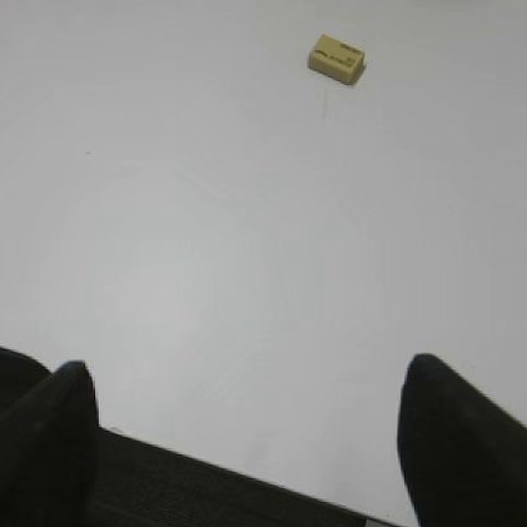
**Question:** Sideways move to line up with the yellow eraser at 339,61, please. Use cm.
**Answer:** Right 6.2 centimeters

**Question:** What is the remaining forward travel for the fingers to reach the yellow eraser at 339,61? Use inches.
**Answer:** 12.4 inches

